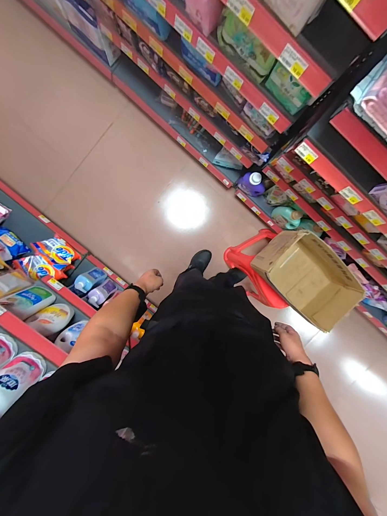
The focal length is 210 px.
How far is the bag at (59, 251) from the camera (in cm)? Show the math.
Edge pixels: (31, 244), (81, 258)
Real size ≈ 29.4 cm
Apparent size = √((81 − 31)² + (258 − 244)²) = 52 px
Distance = focal length × real size / apparent size = 210 × 29.4 / 52 = 118.7 cm
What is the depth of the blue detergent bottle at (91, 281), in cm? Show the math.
Edge pixels: (73, 291), (103, 271)
Real size ≈ 20.0 cm
Apparent size = √((103 − 73)² + (291 − 271)²) = 36 px
Distance = focal length × real size / apparent size = 210 × 20.0 / 36 = 116.7 cm
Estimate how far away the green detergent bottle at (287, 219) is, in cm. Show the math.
Edge pixels: (271, 216), (302, 216)
Real size ≈ 17.3 cm
Apparent size = 302 − 271 = 31 px
Distance = focal length × real size / apparent size = 210 × 17.3 / 31 = 117.2 cm
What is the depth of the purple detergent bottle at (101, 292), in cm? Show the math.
Edge pixels: (89, 304), (113, 281)
Real size ≈ 17.8 cm
Apparent size = √((113 − 89)² + (304 − 281)²) = 33 px
Distance = focal length × real size / apparent size = 210 × 17.8 / 33 = 113.3 cm
